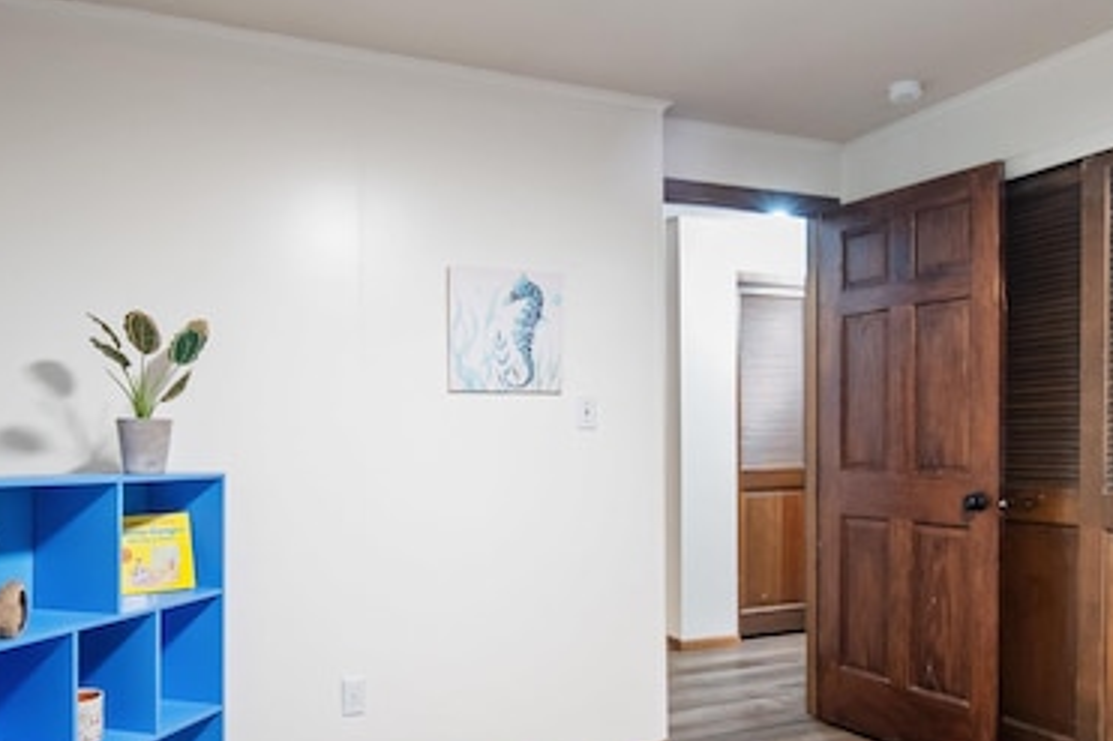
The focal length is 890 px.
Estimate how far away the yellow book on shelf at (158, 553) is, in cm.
231.8
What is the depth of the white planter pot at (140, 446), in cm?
226.8
